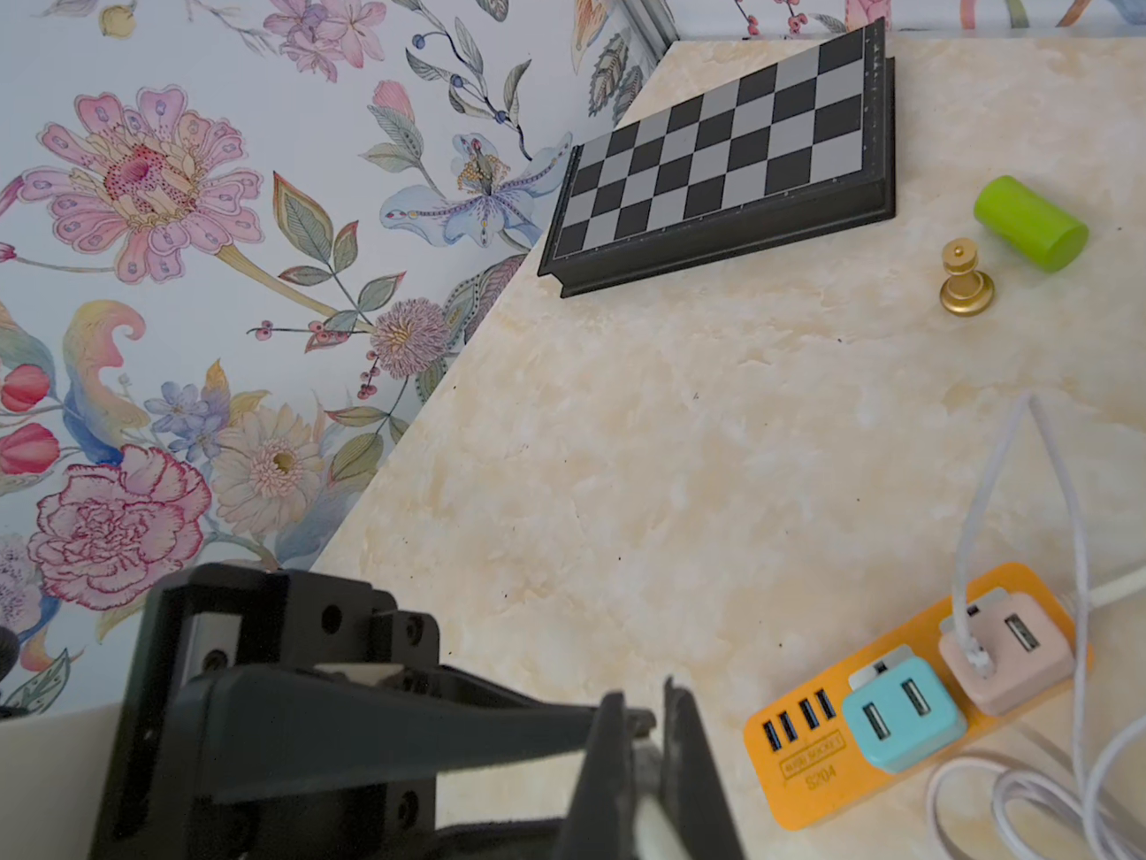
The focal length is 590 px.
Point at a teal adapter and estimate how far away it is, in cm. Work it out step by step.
Position in the image: (906, 721)
Edge pixels: (855, 738), (943, 685)
Span in pixels = sqrt((943 - 855)^2 + (738 - 685)^2) = 103 px
Real span: about 3.9 cm
Distance = focal length * real span / span in pixels = 590 * 3.9 / 103 = 22.3 cm
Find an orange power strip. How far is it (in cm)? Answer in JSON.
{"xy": [818, 777], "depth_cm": 27.6}
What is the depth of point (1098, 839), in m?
0.24
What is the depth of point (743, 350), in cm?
44.5
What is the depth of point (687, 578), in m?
0.39
